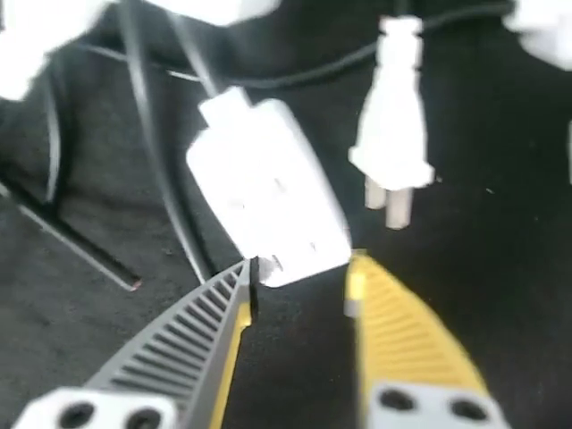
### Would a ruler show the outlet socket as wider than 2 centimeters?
yep

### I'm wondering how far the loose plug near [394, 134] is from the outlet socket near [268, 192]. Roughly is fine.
4 centimeters

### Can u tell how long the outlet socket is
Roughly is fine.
6 centimeters

